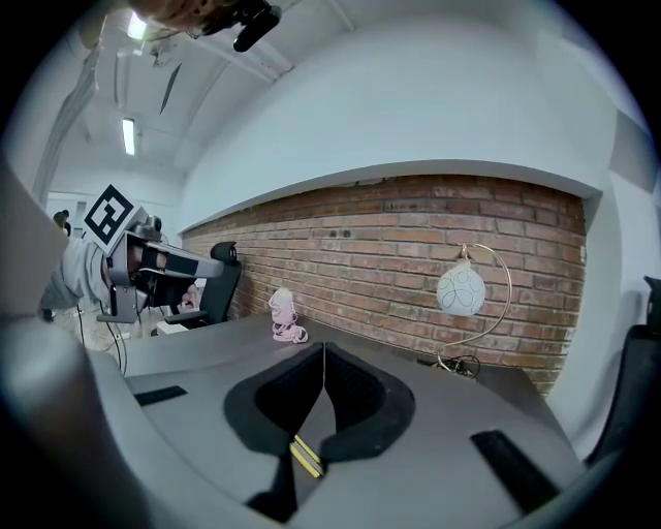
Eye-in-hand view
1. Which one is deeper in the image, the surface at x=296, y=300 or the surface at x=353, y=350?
The surface at x=296, y=300.
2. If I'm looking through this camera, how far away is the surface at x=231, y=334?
Approximately 53.0 centimetres.
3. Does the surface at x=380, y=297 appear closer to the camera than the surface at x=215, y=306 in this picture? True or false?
True.
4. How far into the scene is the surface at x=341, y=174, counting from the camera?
Approximately 56.6 centimetres.
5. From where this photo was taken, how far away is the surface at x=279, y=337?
Approximately 55.4 centimetres.
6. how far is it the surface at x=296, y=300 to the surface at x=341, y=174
Approximately 65.9 centimetres.
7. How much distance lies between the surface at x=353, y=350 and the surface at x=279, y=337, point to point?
Approximately 28.4 centimetres.
